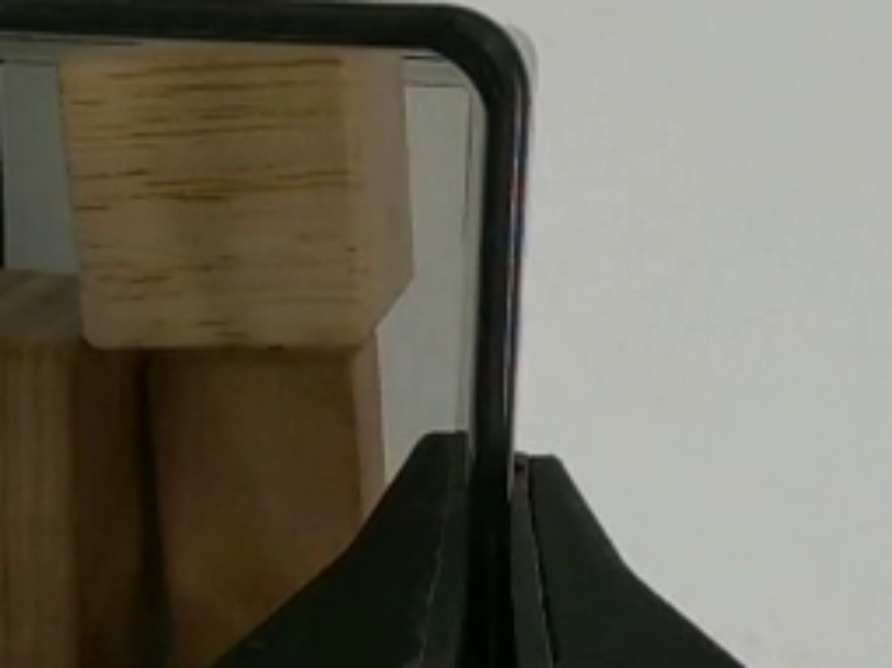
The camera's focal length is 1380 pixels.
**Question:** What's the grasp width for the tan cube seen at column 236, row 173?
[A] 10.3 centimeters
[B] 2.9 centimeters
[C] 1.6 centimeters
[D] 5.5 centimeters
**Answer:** [B]

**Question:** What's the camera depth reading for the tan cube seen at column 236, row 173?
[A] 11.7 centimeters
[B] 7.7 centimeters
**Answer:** [A]

